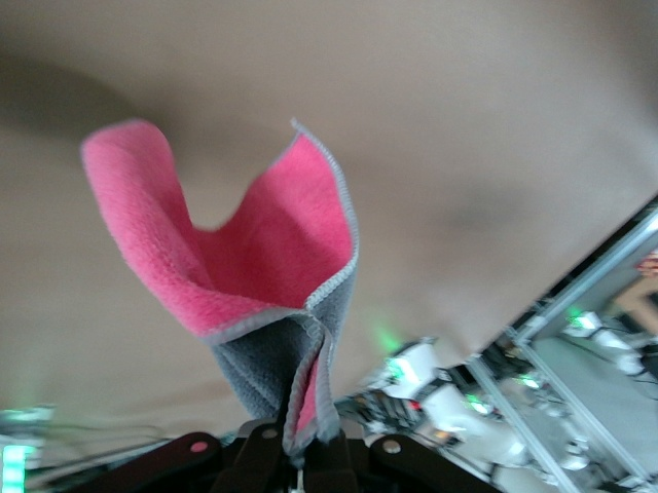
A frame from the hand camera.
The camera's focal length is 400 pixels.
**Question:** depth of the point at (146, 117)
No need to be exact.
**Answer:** That's 352 mm.

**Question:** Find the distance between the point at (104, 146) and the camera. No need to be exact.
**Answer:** I'd estimate 229 mm.

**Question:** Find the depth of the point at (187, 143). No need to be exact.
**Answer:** Close to 389 mm.

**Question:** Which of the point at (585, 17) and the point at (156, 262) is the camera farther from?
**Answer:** the point at (585, 17)

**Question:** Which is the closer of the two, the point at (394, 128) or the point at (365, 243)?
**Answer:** The point at (394, 128) is closest.

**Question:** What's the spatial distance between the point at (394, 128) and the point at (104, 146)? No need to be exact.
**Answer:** They're about 370 mm apart.

